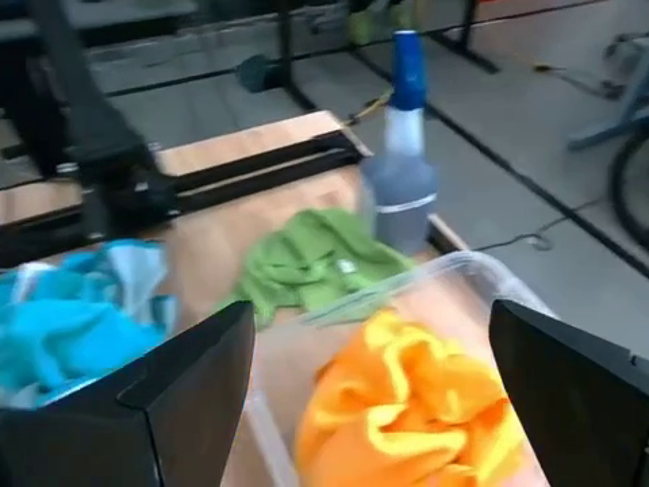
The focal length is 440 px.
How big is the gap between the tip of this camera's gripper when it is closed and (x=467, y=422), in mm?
268

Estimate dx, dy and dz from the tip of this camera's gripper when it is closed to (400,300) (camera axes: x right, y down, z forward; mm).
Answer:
(84, 55, 445)

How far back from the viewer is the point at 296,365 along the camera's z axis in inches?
19.35

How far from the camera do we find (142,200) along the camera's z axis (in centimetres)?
62.4

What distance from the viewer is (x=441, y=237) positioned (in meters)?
0.612

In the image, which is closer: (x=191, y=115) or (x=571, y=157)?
(x=571, y=157)

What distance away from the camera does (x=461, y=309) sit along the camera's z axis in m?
0.544

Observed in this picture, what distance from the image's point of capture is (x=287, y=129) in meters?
0.827

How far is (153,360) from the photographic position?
0.072 metres

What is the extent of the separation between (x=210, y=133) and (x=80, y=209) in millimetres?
1832

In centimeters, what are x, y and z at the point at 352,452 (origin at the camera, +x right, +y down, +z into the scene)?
(2.1, 15.4, 32.0)

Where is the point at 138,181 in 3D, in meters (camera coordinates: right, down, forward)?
(-0.260, -0.086, 0.619)

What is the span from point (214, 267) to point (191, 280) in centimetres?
3.5

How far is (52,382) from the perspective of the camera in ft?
1.170

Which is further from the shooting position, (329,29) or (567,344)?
(329,29)

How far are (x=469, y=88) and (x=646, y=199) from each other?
1.236 m

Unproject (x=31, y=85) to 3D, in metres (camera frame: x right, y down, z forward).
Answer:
(-0.585, -0.315, 0.883)

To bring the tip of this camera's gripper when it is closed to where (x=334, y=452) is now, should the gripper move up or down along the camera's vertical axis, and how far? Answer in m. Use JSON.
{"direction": "down", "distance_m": 0.139}

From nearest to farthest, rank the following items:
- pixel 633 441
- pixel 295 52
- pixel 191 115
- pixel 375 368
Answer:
pixel 633 441 < pixel 375 368 < pixel 191 115 < pixel 295 52

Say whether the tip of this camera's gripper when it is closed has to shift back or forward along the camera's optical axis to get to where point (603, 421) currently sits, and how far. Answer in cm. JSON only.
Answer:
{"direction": "back", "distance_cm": 4.3}

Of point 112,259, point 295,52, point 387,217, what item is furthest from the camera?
point 295,52

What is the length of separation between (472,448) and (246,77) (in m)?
2.775

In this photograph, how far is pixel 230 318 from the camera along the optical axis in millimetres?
91

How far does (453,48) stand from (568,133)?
3.862ft

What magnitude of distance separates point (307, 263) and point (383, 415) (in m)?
0.268

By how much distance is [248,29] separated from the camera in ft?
11.082

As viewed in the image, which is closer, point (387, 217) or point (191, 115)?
point (387, 217)
